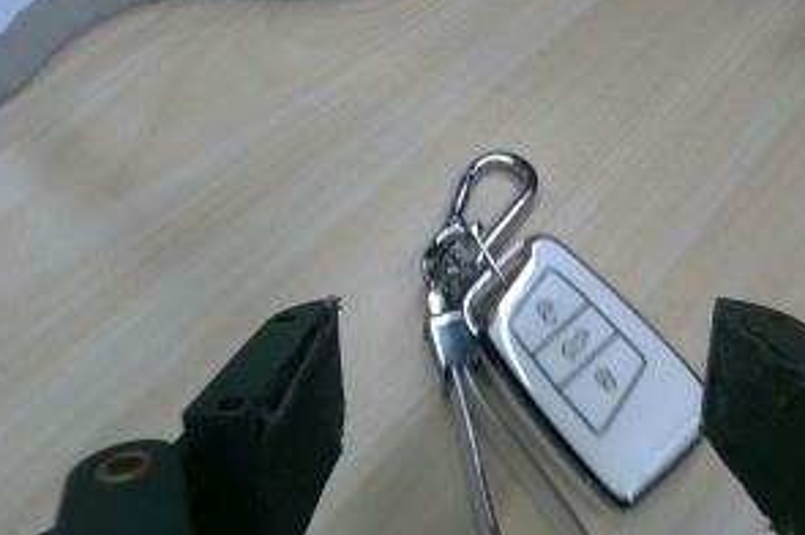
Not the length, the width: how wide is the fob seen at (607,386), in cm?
3.7
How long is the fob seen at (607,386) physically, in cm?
6.4
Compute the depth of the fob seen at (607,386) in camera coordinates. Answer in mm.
141
